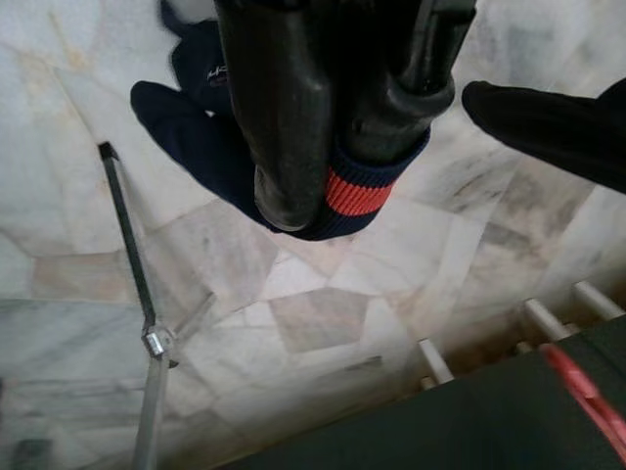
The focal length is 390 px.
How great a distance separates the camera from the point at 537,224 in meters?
1.099

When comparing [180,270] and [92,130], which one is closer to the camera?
[92,130]

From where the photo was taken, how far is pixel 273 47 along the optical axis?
0.225 ft

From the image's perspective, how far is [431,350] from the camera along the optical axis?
1.246m

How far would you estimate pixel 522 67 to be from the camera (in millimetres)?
810

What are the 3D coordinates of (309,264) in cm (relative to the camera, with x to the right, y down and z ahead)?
(-0.7, 6.0, 97.3)

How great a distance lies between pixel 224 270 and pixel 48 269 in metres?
0.364

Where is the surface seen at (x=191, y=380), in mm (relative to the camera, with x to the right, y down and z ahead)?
(-345, 398, 1108)

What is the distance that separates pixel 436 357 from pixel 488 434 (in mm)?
310

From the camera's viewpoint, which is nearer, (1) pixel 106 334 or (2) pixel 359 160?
(2) pixel 359 160

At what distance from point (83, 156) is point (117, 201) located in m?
0.149

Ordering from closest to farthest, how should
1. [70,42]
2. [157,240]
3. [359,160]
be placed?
[359,160], [70,42], [157,240]

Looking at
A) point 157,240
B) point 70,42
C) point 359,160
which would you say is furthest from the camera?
point 157,240

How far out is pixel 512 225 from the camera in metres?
1.075

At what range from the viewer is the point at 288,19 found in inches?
2.79

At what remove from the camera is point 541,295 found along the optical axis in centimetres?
130.6

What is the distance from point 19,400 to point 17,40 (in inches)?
33.95

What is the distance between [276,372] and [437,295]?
0.542 m

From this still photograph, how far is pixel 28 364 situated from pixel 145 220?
492mm

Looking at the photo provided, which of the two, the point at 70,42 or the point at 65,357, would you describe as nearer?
the point at 70,42

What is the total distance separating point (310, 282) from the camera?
1006 millimetres

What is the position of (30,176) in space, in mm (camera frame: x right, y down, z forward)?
(-506, -115, 696)

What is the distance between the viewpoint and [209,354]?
1.065 metres
